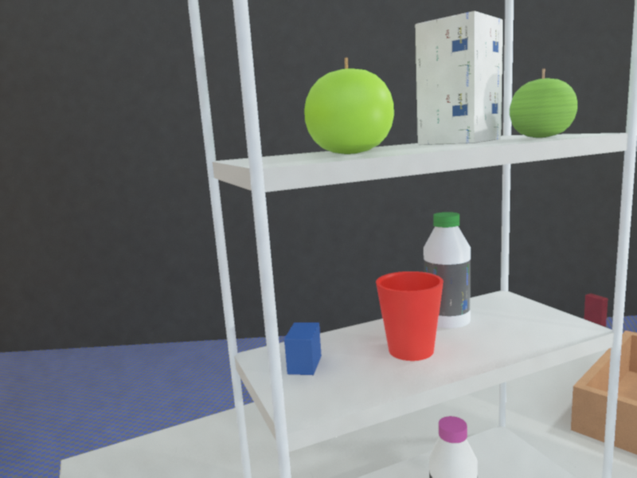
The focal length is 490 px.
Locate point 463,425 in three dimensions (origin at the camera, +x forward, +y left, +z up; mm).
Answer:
(521, -155, -199)

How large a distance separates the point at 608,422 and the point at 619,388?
34.2 cm

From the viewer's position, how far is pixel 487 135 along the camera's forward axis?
1.741 ft

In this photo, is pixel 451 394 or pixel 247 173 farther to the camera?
pixel 451 394

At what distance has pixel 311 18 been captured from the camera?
2631 millimetres

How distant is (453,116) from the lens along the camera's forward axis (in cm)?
51.6

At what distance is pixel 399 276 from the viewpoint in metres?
0.549

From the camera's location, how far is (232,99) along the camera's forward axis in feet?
8.952

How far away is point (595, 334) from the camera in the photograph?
545mm

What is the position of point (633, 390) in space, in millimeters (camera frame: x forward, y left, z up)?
(841, -543, -262)

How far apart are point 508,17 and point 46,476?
2181 mm

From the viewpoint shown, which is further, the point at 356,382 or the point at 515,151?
the point at 356,382

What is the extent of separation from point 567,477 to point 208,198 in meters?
2.484

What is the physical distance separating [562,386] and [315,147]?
211.2cm

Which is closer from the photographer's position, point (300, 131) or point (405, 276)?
point (405, 276)

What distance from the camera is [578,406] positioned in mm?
737

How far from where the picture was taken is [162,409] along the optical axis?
2303 millimetres
